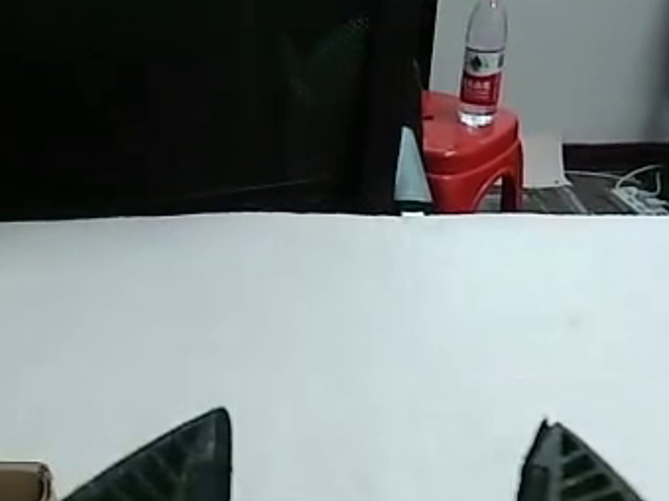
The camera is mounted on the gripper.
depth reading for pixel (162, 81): 68.6 cm
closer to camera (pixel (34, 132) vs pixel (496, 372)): pixel (496, 372)
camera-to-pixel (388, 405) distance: 39.2 cm
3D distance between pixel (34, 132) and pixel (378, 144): 27.7 cm
